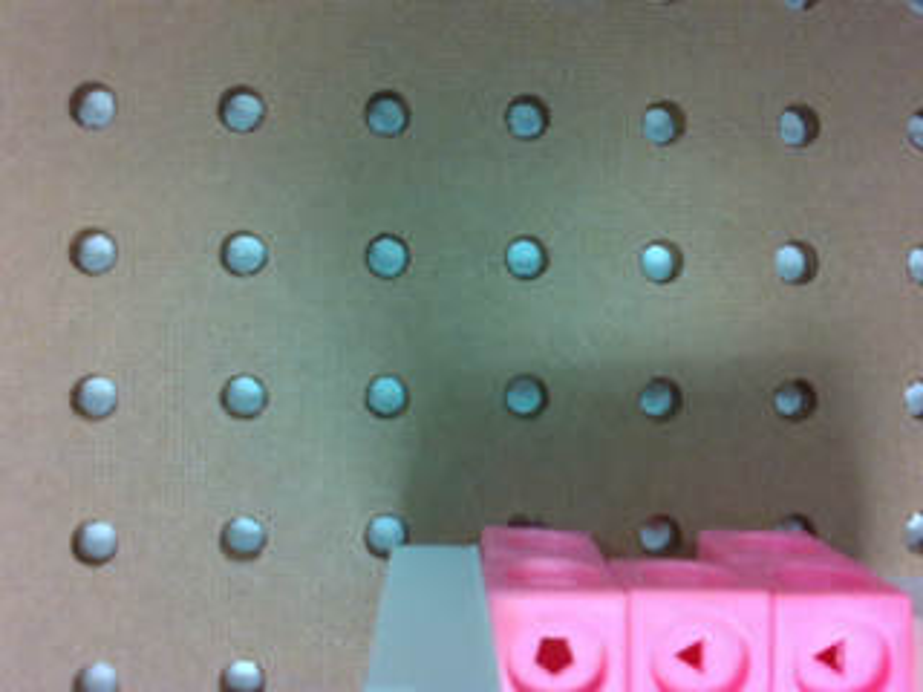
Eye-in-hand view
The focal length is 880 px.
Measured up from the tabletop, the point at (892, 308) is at 0.0 centimetres.
